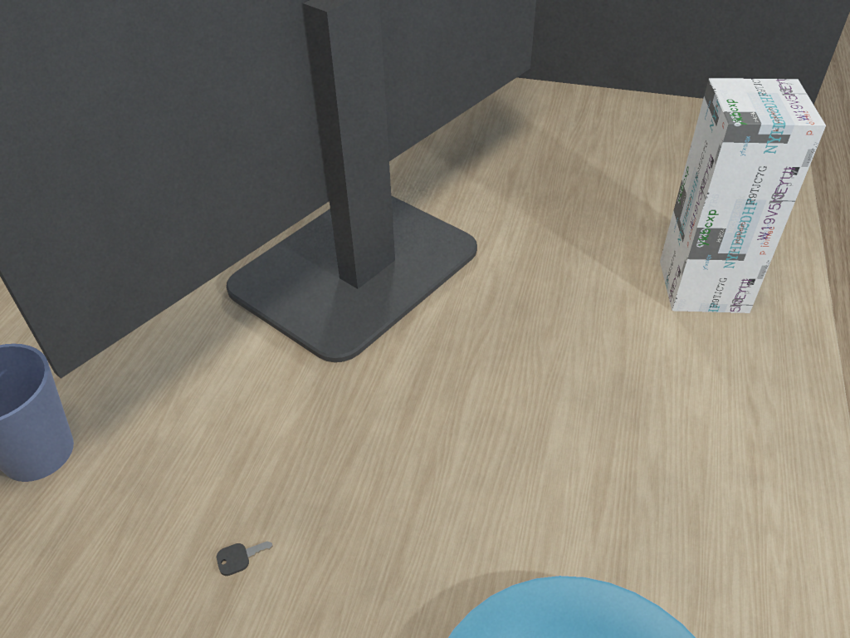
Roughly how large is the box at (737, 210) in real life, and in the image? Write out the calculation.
True size ≈ 21.1 cm
Edges: (710, 312), (773, 79)
Size in pixels = √((773 - 710)² + (312 - 79)²) = 241 px
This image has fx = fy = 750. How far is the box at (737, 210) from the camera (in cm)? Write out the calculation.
Distance from the camera = focal length × true size / size in pixels = 750 × 21.1 / 241 = 65.7 cm
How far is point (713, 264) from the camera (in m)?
0.67
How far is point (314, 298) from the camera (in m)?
0.72
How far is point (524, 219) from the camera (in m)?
0.81
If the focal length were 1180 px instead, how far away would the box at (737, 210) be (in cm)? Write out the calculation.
Distance from the camera = focal length × true size / size in pixels = 1180 × 21.1 / 241 = 103.3 cm
